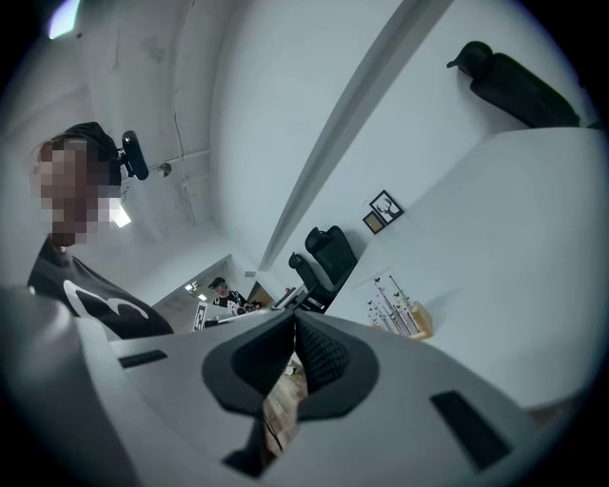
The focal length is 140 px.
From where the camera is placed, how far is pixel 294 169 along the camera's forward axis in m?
0.99

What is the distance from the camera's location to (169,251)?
2125 millimetres

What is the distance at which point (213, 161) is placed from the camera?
5.327ft

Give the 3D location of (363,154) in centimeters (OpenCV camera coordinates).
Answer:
(38.1, -55.3, 77.7)

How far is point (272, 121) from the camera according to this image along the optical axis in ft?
2.81

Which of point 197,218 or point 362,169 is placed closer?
point 362,169

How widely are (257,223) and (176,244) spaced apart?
1.96 meters

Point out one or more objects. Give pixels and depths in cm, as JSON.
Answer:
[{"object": "holder", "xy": [419, 323], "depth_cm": 16.6}]

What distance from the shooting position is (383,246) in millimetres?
671

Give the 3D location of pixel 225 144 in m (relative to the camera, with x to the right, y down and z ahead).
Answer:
(-0.849, -1.090, 1.288)

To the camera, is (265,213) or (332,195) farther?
(265,213)

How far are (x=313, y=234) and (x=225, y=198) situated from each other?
1.53m

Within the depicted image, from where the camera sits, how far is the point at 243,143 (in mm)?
1139

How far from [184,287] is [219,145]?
2453 mm

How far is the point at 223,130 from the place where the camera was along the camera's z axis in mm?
1202

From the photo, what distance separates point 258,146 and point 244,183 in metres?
0.50

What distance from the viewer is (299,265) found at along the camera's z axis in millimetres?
1692

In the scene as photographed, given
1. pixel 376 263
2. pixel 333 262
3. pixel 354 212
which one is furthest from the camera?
pixel 333 262
